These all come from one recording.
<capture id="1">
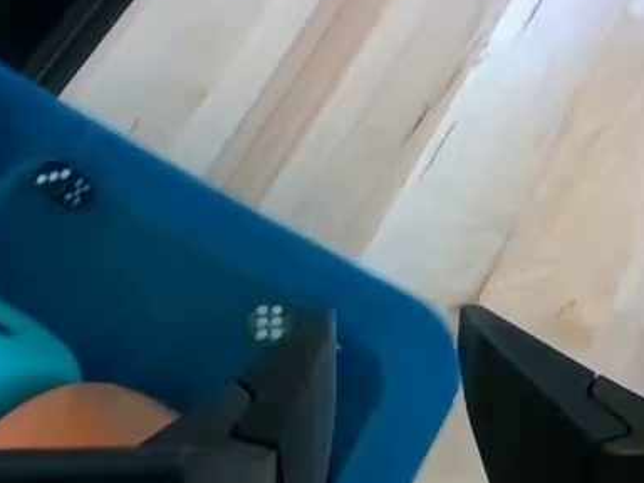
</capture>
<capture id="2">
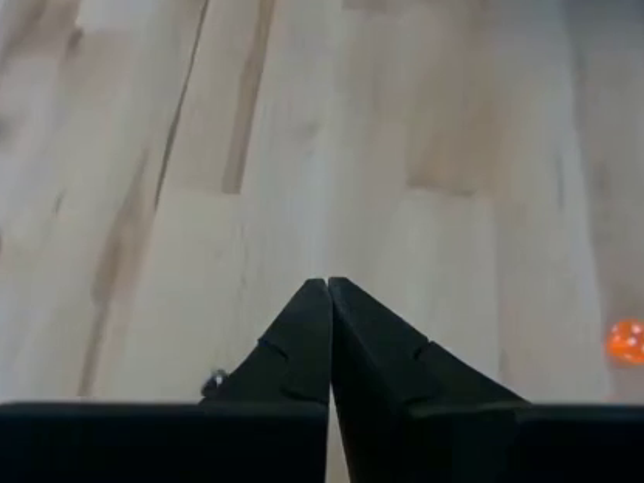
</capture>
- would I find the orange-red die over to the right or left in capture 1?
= left
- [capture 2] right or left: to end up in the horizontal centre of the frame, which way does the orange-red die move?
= left
